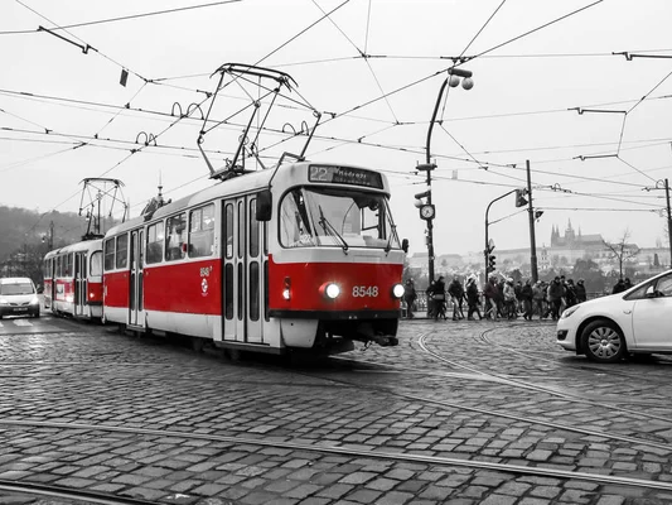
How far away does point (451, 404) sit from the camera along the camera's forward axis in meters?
6.57

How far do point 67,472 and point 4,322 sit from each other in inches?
906

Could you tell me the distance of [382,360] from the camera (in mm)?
10617

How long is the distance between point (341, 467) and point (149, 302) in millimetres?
10553

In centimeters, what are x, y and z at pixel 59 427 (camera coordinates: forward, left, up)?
(590, 243, -154)

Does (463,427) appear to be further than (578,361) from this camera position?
No

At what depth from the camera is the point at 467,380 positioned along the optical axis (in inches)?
322

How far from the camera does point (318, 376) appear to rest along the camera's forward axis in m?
8.81

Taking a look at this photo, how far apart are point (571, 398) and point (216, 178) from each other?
827cm

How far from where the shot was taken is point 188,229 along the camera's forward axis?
474 inches

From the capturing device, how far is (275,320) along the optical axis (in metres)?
9.34

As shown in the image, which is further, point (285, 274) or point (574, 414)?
point (285, 274)

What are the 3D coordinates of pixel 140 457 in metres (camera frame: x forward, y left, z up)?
(4.85, 1.42, -1.48)

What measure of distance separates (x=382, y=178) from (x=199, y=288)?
12.0 ft

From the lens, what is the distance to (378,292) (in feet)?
30.9

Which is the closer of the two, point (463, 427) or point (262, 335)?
point (463, 427)

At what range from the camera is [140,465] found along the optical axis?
465cm

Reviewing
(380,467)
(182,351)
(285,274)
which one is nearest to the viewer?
(380,467)

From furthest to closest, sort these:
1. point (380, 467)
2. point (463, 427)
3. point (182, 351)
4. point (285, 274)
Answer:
point (182, 351) → point (285, 274) → point (463, 427) → point (380, 467)

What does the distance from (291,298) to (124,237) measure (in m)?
8.83

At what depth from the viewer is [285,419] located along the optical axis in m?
6.06

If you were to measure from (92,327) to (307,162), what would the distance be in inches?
559

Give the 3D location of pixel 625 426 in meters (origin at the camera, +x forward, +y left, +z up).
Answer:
(5.54, -2.40, -1.43)
